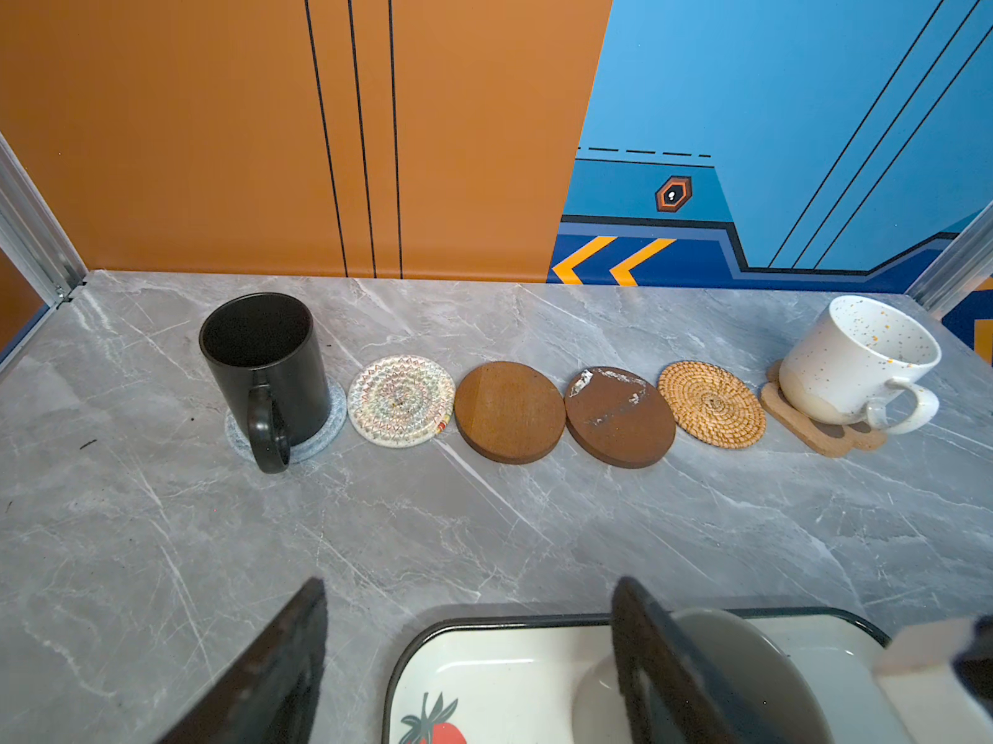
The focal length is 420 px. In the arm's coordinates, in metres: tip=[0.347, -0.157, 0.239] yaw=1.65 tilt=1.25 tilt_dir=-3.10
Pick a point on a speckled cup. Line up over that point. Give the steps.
Speckled cup: at (864, 354)
Spot straight below the gripper: (426, 732)
Gap right in the image ≈ 0.364 m
Gap up in the image ≈ 0.229 m
Image right, in the arm's axes = (cos(yaw), sin(yaw)) = (cos(1.65), sin(1.65)) = (-0.079, 0.997)
Image up, in the arm's axes = (-sin(yaw), cos(yaw)) = (-0.997, -0.079)
Move = gap right × image right + gap up × image up = 0.364 × (-0.079, 0.997) + 0.229 × (-0.997, -0.079) = (-0.257, 0.345) m
Goal = tip + move = (0.347, -0.157) + (-0.257, 0.345) = (0.090, 0.188) m
Distance to move = √((-0.257)² + 0.345²) = 0.430 m
Already lined up (within 0.02 m)? 0.430 ≥ 0.02, so no
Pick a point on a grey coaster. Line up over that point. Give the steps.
Grey coaster: at (334, 422)
Spot straight below the gripper: (426, 732)
Gap right in the image ≈ -0.098 m
Gap up in the image ≈ 0.206 m
Image right, in the arm's axes = (cos(yaw), sin(yaw)) = (cos(1.65), sin(1.65)) = (-0.079, 0.997)
Image up, in the arm's axes = (-sin(yaw), cos(yaw)) = (-0.997, -0.079)
Move = gap right × image right + gap up × image up = -0.098 × (-0.079, 0.997) + 0.206 × (-0.997, -0.079) = (-0.198, -0.114) m
Goal = tip + move = (0.347, -0.157) + (-0.198, -0.114) = (0.149, -0.271) m
Distance to move = √((-0.198)² + (-0.114)²) = 0.228 m
Already lined up (within 0.02 m)? 0.228 ≥ 0.02, so no
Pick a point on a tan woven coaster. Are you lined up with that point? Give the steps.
Tan woven coaster: at (715, 407)
Spot straight below the gripper: (426, 732)
Gap right in the image ≈ 0.283 m
Gap up in the image ≈ 0.243 m
Image right, in the arm's axes = (cos(yaw), sin(yaw)) = (cos(1.65), sin(1.65)) = (-0.079, 0.997)
Image up, in the arm's axes = (-sin(yaw), cos(yaw)) = (-0.997, -0.079)
Move = gap right × image right + gap up × image up = 0.283 × (-0.079, 0.997) + 0.243 × (-0.997, -0.079) = (-0.265, 0.263) m
Goal = tip + move = (0.347, -0.157) + (-0.265, 0.263) = (0.082, 0.106) m
Distance to move = √((-0.265)² + 0.263²) = 0.373 m
Lined up (within 0.02 m)? 0.373 ≥ 0.02, so no
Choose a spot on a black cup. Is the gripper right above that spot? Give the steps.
Black cup: at (260, 347)
Spot straight below the gripper: (426, 732)
Gap right in the image ≈ -0.162 m
Gap up in the image ≈ 0.238 m
Image right, in the arm's axes = (cos(yaw), sin(yaw)) = (cos(1.65), sin(1.65)) = (-0.079, 0.997)
Image up, in the arm's axes = (-sin(yaw), cos(yaw)) = (-0.997, -0.079)
Move = gap right × image right + gap up × image up = -0.162 × (-0.079, 0.997) + 0.238 × (-0.997, -0.079) = (-0.224, -0.180) m
Goal = tip + move = (0.347, -0.157) + (-0.224, -0.180) = (0.123, -0.337) m
Distance to move = √((-0.224)² + (-0.180)²) = 0.287 m
Lined up (within 0.02 m)? 0.287 ≥ 0.02, so no
